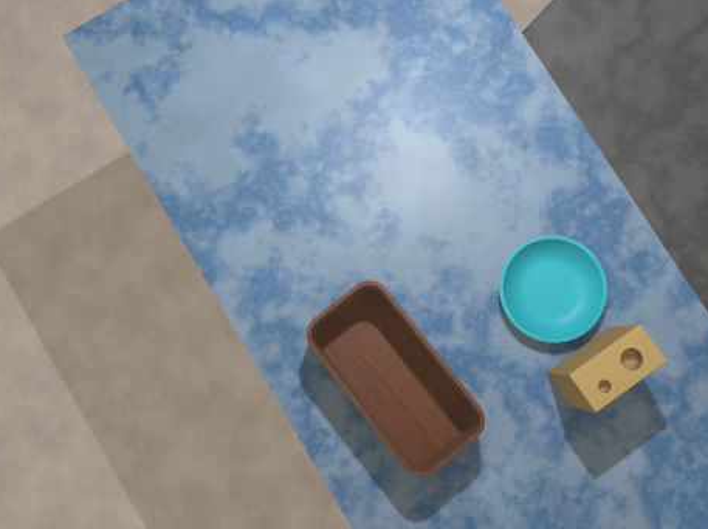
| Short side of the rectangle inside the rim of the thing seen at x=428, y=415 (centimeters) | 6.7 centimeters |
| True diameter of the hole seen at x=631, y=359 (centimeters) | 1.7 centimeters |
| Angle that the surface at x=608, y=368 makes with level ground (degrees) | 0 deg |
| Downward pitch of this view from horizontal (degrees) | 83 deg |
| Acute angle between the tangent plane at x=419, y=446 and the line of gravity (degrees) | 90 deg |
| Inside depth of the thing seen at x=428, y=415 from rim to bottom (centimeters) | 4.9 centimeters |
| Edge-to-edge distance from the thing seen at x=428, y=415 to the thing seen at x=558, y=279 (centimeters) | 6.5 centimeters |
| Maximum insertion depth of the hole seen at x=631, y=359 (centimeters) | 1.2 centimeters |
